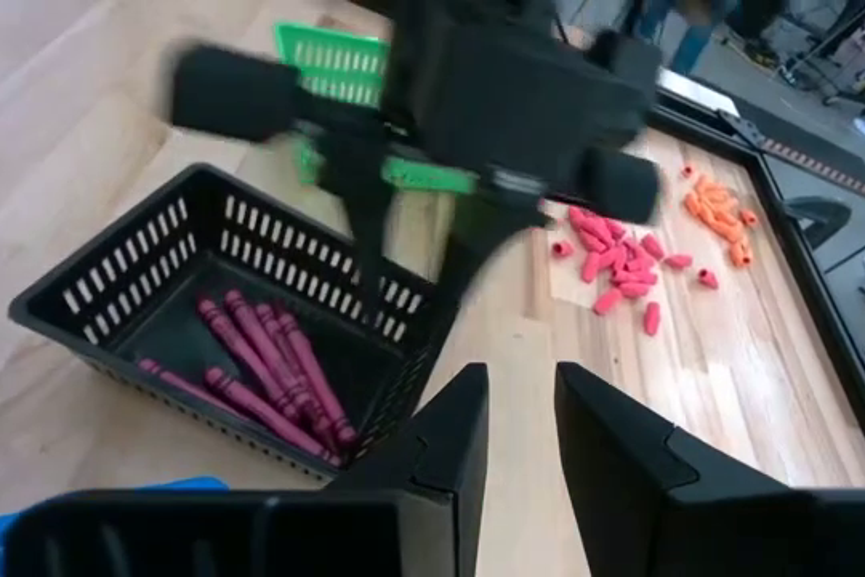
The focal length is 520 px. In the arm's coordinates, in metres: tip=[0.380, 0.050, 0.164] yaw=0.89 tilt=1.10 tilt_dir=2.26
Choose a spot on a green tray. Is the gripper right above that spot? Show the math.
Green tray: at (340, 58)
Going straight down, the gripper lands at: (361, 564)
Offset right in the picture ≈ -0.077 m
Offset up in the picture ≈ 0.335 m
Picture right, in the arm's axes = (cos(yaw), sin(yaw)) = (cos(0.89), sin(0.89)) = (0.629, 0.777)
Picture up, in the arm's axes = (-sin(yaw), cos(yaw)) = (-0.777, 0.629)
Move = offset right · picture right + offset up · picture up = -0.077 · (0.629, 0.777) + 0.335 · (-0.777, 0.629) = (-0.309, 0.151) m
Target = tip + move = (0.380, 0.050) + (-0.309, 0.151) = (0.071, 0.201) m
Length of the move = √((-0.309)² + 0.151²) = 0.344 m
Lined up (within 0.02 m)? 0.344 ≥ 0.02, so no
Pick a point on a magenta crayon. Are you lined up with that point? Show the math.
Magenta crayon: at (221, 327)
Going straight down, the gripper lands at: (361, 564)
Offset right in the picture ≈ -0.090 m
Offset up in the picture ≈ 0.101 m
Picture right, in the arm's axes = (cos(yaw), sin(yaw)) = (cos(0.89), sin(0.89)) = (0.629, 0.777)
Picture up, in the arm's axes = (-sin(yaw), cos(yaw)) = (-0.777, 0.629)
Move = offset right · picture right + offset up · picture up = -0.090 · (0.629, 0.777) + 0.101 · (-0.777, 0.629) = (-0.135, -0.006) m
Target = tip + move = (0.380, 0.050) + (-0.135, -0.006) = (0.245, 0.044) m
Length of the move = √((-0.135)² + (-0.006)²) = 0.135 m
Lined up (within 0.02 m)? 0.135 ≥ 0.02, so no
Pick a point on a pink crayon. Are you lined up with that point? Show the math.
Pink crayon: at (343, 430)
Going straight down, the gripper lands at: (361, 564)
Offset right in the picture ≈ -0.019 m
Offset up in the picture ≈ 0.059 m
Picture right, in the arm's axes = (cos(yaw), sin(yaw)) = (cos(0.89), sin(0.89)) = (0.629, 0.777)
Picture up, in the arm's axes = (-sin(yaw), cos(yaw)) = (-0.777, 0.629)
Move = offset right · picture right + offset up · picture up = -0.019 · (0.629, 0.777) + 0.059 · (-0.777, 0.629) = (-0.058, 0.022) m
Target = tip + move = (0.380, 0.050) + (-0.058, 0.022) = (0.322, 0.072) m
Length of the move = √((-0.058)² + 0.022²) = 0.062 m
Lined up (within 0.02 m)? 0.062 ≥ 0.02, so no
